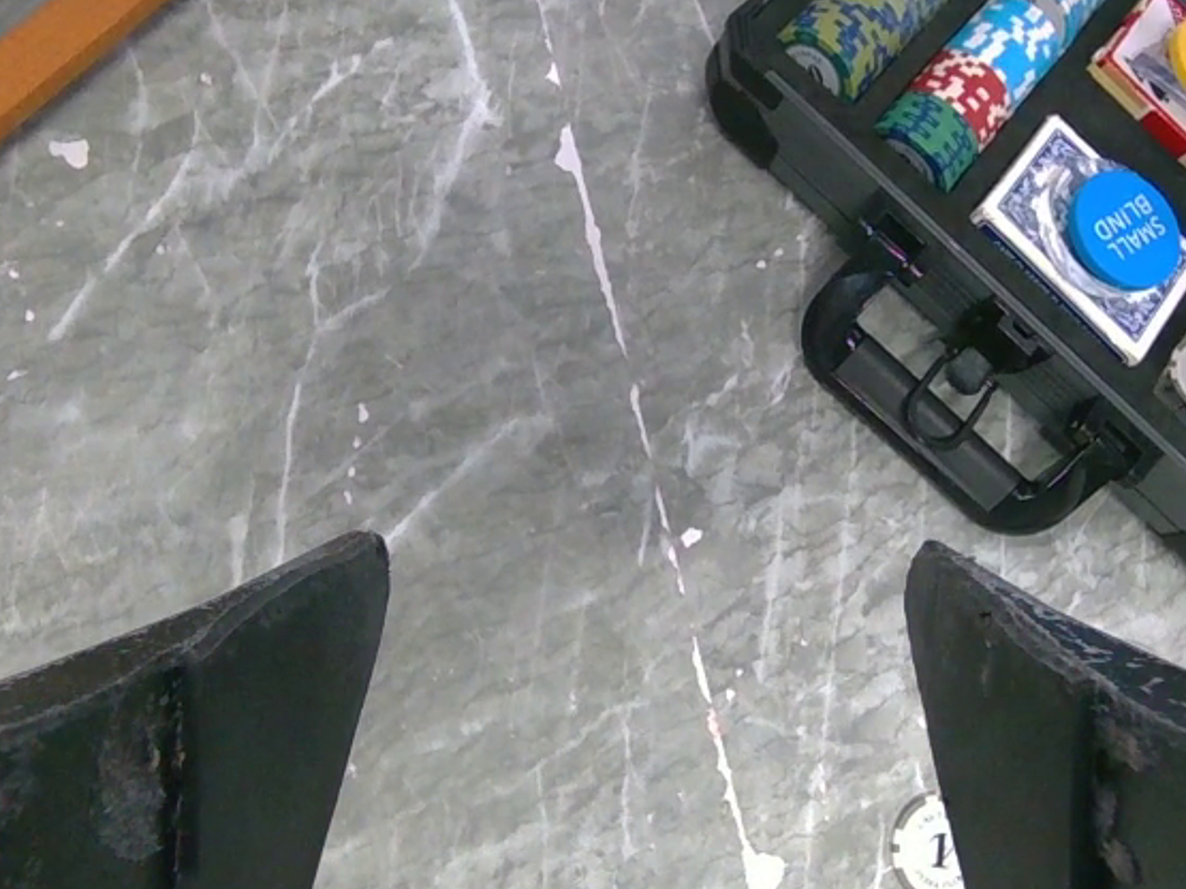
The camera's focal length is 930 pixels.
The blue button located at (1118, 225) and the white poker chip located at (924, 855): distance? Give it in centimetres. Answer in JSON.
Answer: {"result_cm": 25.4}
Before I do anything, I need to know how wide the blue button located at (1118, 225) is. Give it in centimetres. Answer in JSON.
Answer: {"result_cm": 4.9}
